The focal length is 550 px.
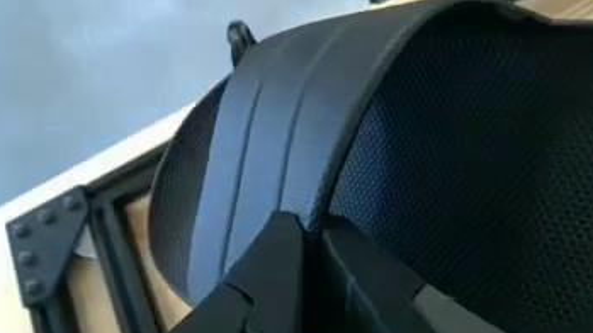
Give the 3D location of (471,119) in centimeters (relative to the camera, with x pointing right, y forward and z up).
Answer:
(4.3, 13.7, 1.2)

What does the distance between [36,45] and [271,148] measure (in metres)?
1.66

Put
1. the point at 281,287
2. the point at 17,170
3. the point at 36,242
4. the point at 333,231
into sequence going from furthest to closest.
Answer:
the point at 17,170 > the point at 36,242 > the point at 333,231 > the point at 281,287

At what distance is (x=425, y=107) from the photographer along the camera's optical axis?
0.452 feet

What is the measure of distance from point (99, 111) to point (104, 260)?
1186 mm

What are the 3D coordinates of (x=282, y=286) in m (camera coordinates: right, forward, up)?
(-0.002, 0.074, -0.016)

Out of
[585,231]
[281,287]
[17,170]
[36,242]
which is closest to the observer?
[281,287]

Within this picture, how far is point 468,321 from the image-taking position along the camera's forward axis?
0.218 ft

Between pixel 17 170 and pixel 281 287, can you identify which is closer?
pixel 281 287

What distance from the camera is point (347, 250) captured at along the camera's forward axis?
0.289 ft

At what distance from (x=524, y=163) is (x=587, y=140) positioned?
0.01 m

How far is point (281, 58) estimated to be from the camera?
0.14 metres

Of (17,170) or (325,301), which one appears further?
(17,170)

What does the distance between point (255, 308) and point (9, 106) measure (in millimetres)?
1657

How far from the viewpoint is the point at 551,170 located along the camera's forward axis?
135 mm

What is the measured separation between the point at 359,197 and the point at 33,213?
29.7 cm

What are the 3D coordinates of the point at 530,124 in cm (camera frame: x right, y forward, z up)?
(5.7, 13.6, 1.0)

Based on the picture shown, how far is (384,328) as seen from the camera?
65mm

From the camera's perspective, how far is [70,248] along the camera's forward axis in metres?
0.35

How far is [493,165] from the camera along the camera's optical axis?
13.7cm

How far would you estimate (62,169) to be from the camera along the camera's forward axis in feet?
4.59

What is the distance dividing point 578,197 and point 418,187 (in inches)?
1.45
